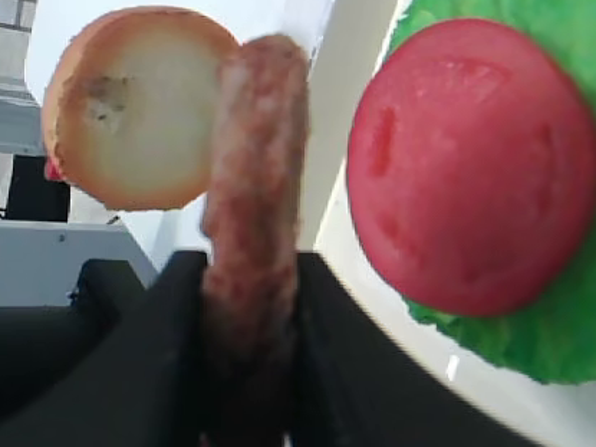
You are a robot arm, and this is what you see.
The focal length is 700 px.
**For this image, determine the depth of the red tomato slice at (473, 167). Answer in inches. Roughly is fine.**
about 8 inches

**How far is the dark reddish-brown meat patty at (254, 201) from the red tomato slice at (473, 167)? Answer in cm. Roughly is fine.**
about 11 centimetres

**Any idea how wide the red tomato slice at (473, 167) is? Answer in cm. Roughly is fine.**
about 8 centimetres

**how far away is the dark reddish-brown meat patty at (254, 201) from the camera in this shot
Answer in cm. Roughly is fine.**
about 10 centimetres

